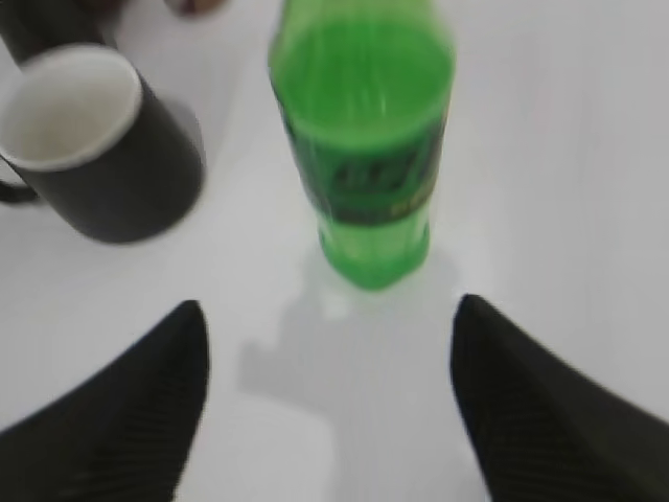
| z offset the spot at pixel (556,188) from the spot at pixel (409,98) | 14 centimeters. |
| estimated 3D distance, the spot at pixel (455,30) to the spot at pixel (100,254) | 27 centimeters. |
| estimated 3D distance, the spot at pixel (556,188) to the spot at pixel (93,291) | 27 centimeters. |
